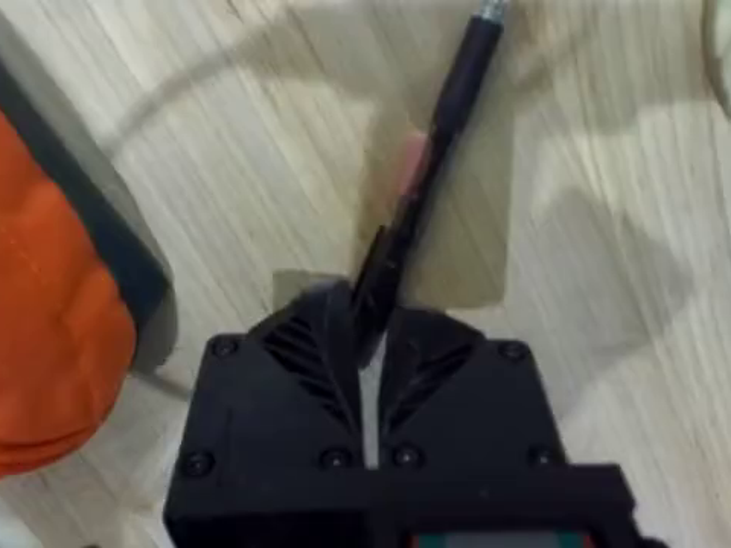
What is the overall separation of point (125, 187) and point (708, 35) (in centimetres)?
19.8

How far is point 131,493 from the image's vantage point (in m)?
0.24

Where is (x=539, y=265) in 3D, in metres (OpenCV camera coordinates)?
(0.063, -0.003, 0.203)

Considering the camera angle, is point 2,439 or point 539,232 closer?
point 2,439

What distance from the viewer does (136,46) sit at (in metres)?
0.18

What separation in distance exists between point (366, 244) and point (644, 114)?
0.338ft

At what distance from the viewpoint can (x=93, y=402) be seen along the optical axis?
15.9 cm

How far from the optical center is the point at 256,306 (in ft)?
0.69

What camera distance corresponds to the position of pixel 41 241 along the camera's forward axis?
0.485 feet

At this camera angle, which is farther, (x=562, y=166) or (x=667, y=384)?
(x=667, y=384)

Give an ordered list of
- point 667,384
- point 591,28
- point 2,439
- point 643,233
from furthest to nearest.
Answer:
point 667,384
point 643,233
point 591,28
point 2,439

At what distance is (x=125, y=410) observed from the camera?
0.23 m

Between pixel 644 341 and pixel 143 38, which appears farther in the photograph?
pixel 644 341

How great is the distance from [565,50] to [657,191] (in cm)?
5.9

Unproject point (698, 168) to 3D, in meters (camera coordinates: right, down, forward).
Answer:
(0.114, -0.036, 0.190)

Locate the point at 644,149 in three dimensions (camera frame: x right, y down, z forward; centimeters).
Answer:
(9.5, -4.2, 18.8)

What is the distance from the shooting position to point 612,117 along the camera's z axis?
18.5 cm

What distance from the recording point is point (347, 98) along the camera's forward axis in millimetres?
184

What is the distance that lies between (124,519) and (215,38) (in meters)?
0.21

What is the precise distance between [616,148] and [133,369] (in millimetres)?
197

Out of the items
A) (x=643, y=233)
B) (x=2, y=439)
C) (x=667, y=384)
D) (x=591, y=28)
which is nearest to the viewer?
(x=2, y=439)

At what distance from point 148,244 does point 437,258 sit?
0.11m

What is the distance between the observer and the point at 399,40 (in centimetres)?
17.8
